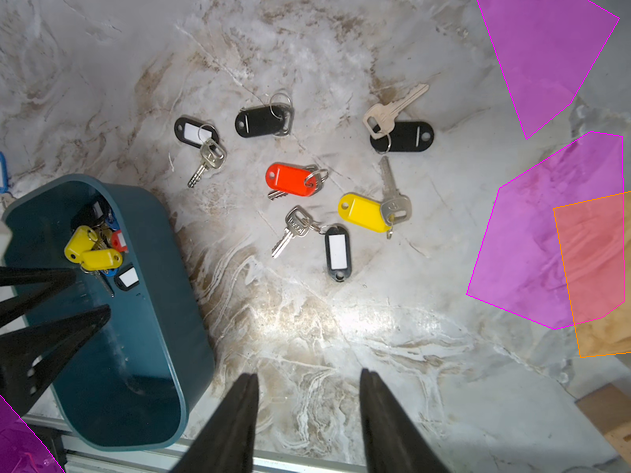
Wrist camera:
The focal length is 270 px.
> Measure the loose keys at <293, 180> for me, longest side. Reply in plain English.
I'd say 5.6 cm.
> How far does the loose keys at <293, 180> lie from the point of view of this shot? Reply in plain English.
Somewhere near 23.9 cm.
